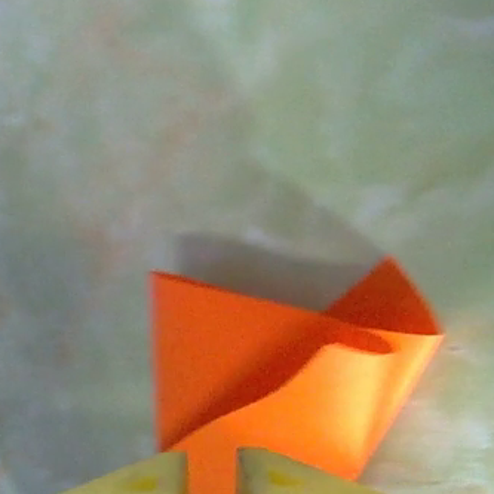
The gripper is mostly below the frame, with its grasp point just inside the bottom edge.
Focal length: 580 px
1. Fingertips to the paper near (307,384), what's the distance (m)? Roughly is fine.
0.05
